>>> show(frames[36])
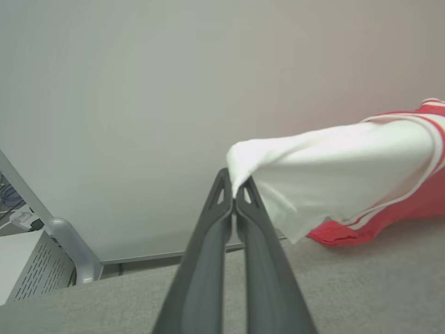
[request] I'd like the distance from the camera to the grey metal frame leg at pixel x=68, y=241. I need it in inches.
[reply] About 18.9in from the camera.
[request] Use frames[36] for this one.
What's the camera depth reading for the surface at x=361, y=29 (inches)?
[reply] It's roughly 10.8in from the lens.
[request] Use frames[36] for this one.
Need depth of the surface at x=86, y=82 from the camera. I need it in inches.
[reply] Somewhere near 11.5in.
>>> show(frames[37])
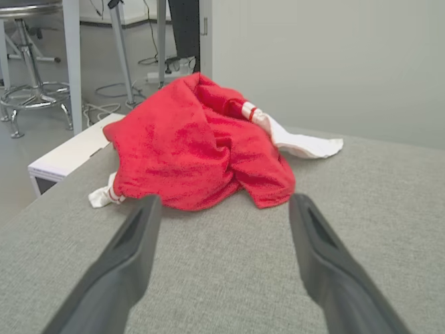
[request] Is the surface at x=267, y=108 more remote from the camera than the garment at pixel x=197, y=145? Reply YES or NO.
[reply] YES
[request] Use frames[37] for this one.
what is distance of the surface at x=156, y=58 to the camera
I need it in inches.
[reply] Maybe 84.6in.
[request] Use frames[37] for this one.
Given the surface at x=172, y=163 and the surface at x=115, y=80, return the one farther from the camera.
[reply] the surface at x=115, y=80
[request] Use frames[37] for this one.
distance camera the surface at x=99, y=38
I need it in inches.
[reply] 105.7in or so.
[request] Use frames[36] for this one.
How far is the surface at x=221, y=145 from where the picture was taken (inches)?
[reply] It's 14.4in away.
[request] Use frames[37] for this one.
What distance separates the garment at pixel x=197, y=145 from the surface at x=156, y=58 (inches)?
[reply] Around 79.2in.
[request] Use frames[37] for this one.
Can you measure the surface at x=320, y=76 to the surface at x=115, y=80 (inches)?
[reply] Best guess: 54.9in.
